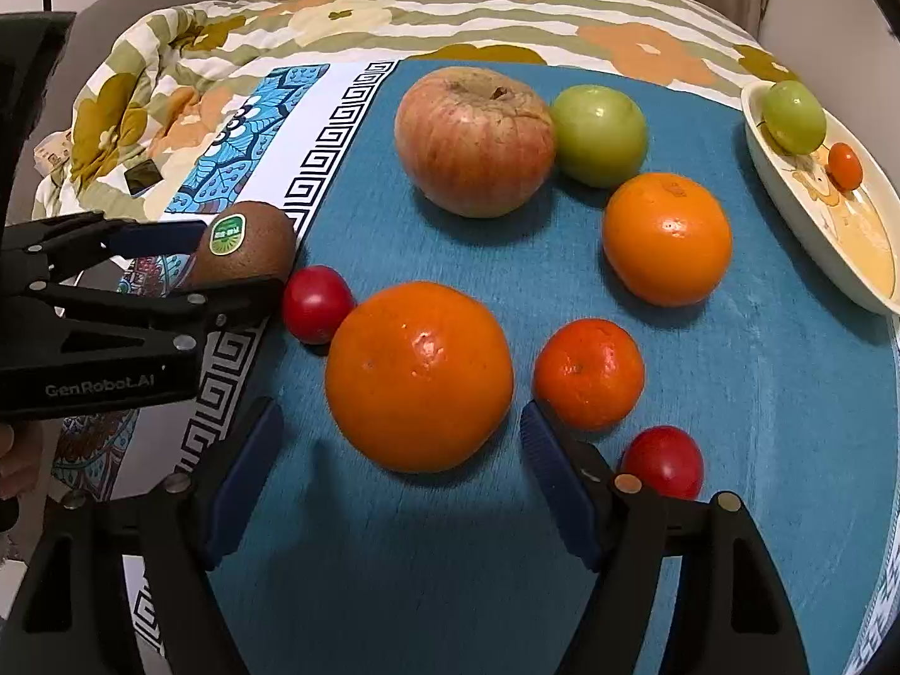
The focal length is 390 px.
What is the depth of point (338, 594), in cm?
11.6
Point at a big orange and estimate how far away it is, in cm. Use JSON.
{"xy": [419, 374], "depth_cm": 9.9}
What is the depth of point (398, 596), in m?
0.113
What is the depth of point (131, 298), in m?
0.106
